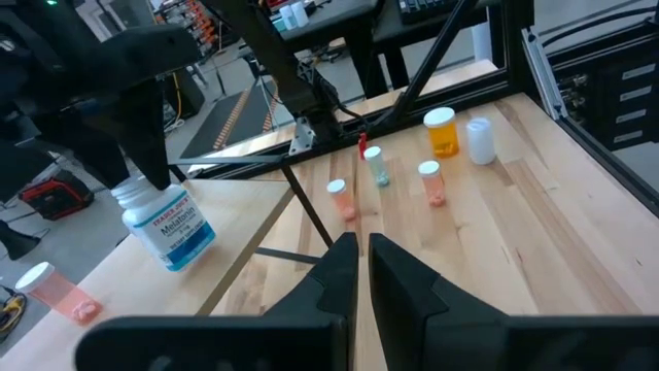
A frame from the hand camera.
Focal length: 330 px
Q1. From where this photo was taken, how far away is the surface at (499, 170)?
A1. Roughly 453 mm.

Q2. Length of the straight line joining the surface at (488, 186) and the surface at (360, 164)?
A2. Roughly 220 mm.

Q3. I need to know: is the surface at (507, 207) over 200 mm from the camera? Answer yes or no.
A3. Yes.

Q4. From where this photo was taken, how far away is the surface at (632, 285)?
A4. Roughly 279 mm.

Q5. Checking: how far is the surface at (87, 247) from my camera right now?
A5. Roughly 2501 mm.

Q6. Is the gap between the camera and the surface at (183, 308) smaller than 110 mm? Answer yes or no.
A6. No.

